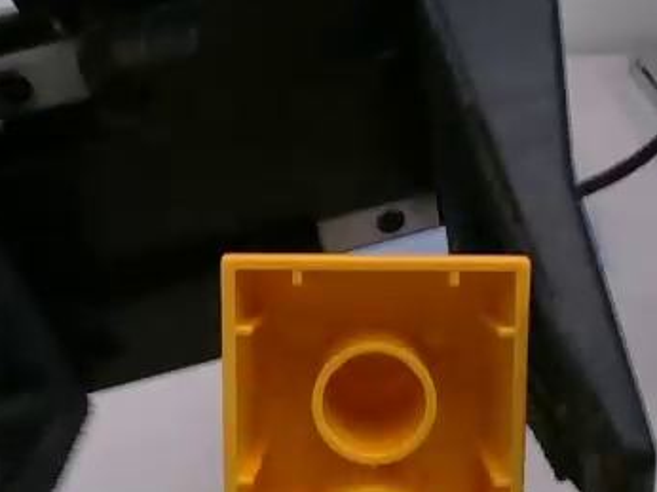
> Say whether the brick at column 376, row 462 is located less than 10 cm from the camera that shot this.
yes
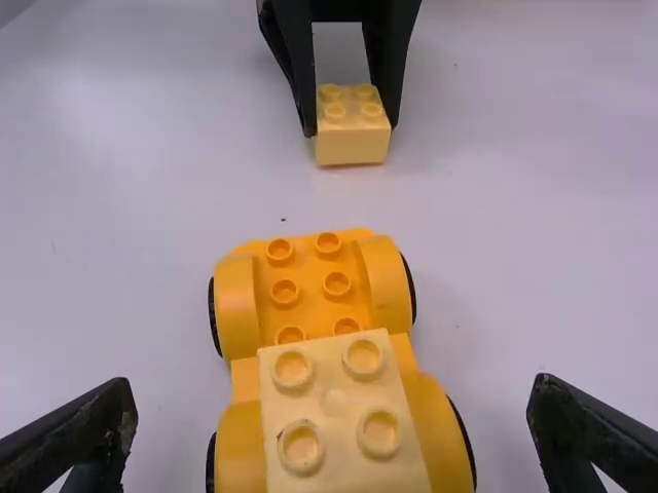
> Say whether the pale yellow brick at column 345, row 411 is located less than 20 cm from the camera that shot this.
yes
